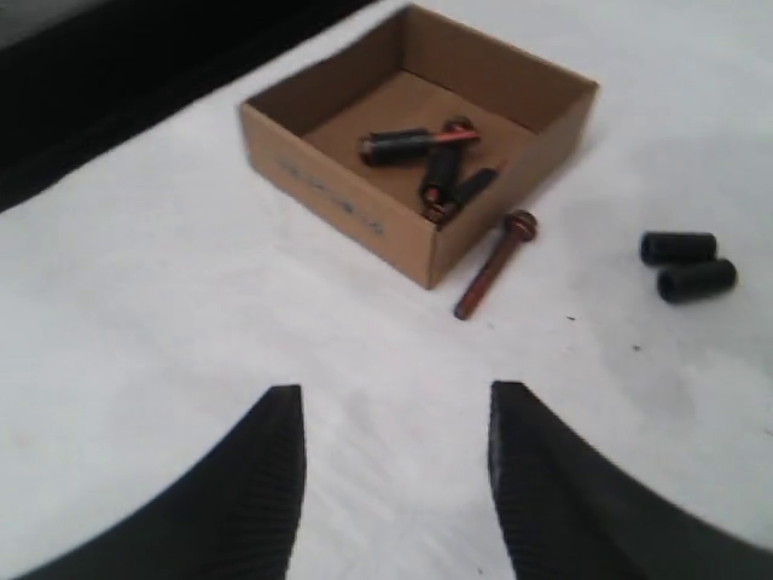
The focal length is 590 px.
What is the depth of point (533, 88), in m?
0.375
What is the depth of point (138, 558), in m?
0.064
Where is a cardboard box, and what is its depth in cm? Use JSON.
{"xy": [364, 215], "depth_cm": 31.5}
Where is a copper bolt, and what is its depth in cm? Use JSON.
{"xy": [489, 268], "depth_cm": 31.8}
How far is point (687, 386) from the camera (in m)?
0.285
